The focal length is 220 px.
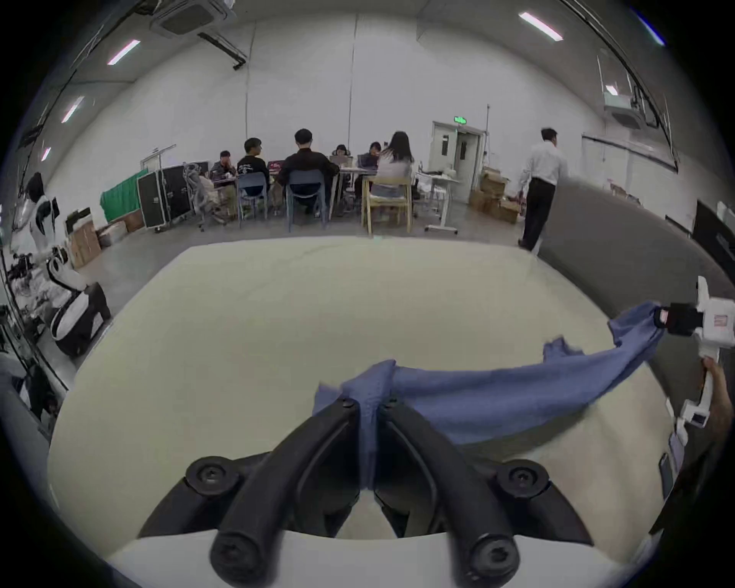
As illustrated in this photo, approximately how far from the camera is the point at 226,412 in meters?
0.297

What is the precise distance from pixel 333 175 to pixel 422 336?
8.286ft

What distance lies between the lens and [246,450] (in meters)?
0.250

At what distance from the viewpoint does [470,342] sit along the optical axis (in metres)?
0.468

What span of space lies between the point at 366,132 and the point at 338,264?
202.84 inches

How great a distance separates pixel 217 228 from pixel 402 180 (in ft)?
9.414

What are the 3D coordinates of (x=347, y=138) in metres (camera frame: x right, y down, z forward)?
(-0.493, -3.744, 4.319)

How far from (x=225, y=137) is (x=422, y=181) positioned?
501.5 centimetres

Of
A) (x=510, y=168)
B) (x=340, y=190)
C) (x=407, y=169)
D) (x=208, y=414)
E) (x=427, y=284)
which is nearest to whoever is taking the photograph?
(x=208, y=414)

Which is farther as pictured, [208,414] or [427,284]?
[427,284]

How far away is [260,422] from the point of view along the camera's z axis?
29.6 cm

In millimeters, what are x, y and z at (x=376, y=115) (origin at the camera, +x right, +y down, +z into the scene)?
(218, -4269, 4034)

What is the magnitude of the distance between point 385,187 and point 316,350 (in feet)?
7.753

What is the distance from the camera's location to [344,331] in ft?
1.614

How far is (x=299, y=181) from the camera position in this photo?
2.251 m

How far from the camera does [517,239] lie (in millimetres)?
3149

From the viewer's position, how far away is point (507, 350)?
44.3cm

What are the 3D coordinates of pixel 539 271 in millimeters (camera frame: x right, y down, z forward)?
(823, -115, 829)

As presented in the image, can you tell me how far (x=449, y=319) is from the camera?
53.8 cm

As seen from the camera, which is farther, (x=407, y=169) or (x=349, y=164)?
(x=349, y=164)

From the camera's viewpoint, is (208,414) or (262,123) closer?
(208,414)

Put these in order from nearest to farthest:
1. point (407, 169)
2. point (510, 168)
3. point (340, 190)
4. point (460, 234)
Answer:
point (407, 169)
point (460, 234)
point (340, 190)
point (510, 168)

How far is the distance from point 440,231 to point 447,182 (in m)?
0.696
